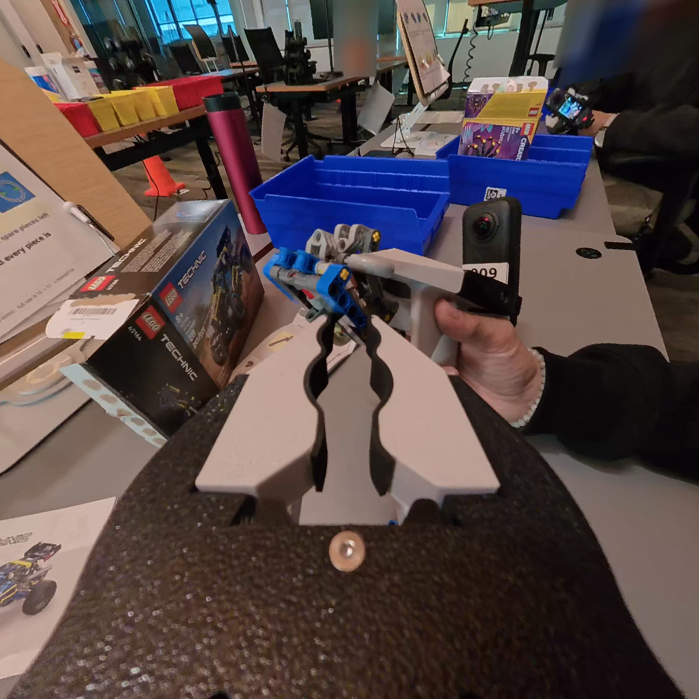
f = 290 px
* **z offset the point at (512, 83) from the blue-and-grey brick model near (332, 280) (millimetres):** 406
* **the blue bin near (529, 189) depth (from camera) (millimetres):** 596
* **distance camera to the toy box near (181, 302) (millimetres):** 261
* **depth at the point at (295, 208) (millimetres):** 467
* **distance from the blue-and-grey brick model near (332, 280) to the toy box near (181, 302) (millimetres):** 195
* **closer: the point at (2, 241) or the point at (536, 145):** point at (2, 241)
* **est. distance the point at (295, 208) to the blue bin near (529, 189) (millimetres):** 482
